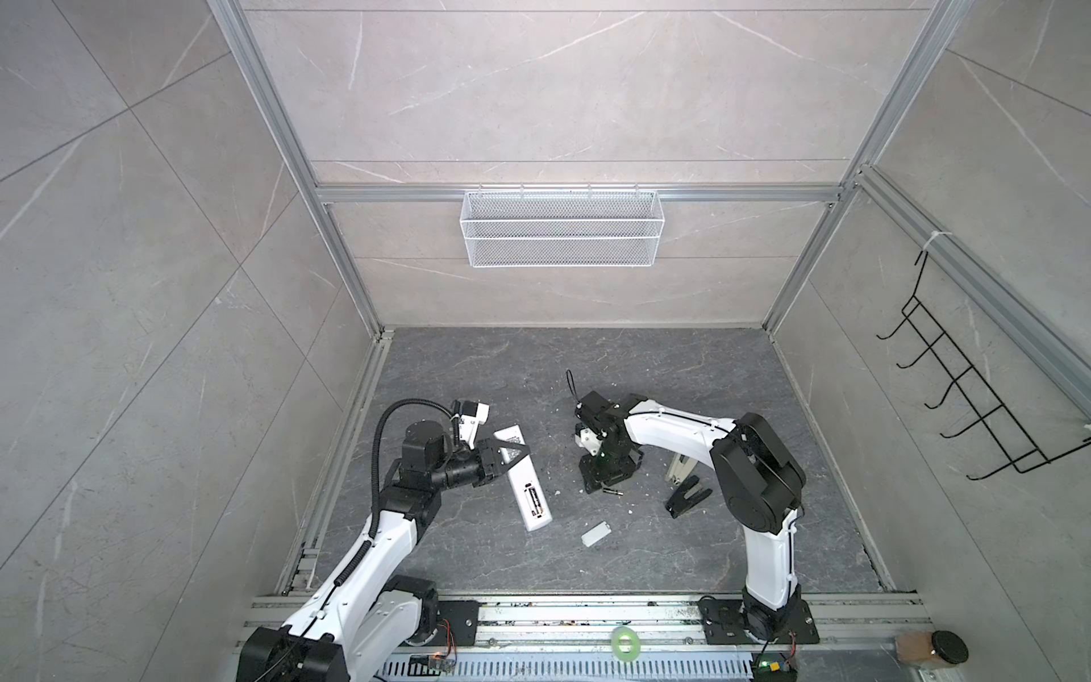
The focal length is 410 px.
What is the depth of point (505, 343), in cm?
118.8
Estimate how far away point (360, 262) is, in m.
1.10
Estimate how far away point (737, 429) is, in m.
0.56
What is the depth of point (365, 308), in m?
1.19
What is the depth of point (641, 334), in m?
1.21
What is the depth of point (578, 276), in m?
1.14
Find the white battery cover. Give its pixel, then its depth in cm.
(594, 535), 84.9 cm
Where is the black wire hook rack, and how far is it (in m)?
(992, 417), 0.642 m
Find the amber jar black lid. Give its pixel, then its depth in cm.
(927, 650), 66.7 cm
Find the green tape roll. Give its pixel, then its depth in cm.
(625, 631), 74.5 cm
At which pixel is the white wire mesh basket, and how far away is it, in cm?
(492, 236), 95.2 cm
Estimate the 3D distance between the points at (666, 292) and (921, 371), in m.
0.58
